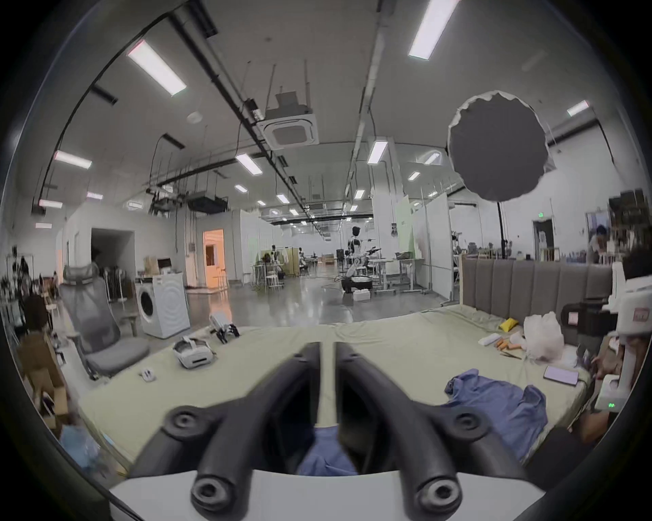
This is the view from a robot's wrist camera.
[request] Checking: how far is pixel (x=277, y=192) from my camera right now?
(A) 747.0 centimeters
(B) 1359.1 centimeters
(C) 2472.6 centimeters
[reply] A
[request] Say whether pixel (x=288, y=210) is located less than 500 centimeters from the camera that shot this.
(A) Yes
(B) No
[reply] B
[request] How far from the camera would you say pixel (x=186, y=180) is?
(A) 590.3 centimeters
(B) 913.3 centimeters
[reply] A
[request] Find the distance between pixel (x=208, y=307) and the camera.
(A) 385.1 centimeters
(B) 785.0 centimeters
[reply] A
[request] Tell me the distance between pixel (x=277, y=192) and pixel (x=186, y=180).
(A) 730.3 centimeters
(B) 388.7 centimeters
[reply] B
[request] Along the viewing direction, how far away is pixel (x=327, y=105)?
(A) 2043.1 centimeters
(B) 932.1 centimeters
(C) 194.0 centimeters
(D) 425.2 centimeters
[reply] D
